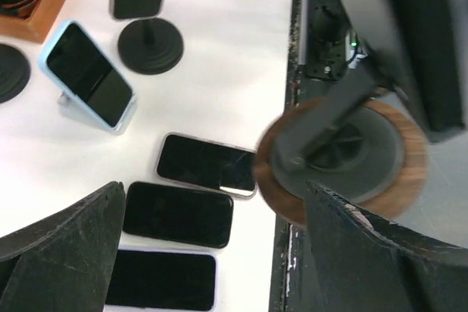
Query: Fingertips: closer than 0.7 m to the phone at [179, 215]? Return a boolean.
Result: True
